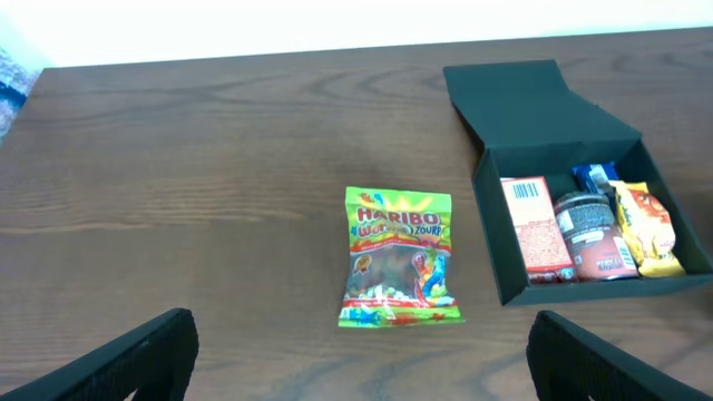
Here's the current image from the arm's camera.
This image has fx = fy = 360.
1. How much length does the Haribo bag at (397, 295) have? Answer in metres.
That's around 0.173 m.
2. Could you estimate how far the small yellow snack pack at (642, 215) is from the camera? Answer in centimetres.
Close to 40.0 cm.
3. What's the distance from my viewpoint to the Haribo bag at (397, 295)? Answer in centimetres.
41.3 cm, roughly.
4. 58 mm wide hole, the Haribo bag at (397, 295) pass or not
No
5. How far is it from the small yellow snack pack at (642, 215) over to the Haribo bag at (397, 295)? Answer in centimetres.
Estimated: 28.9 cm.
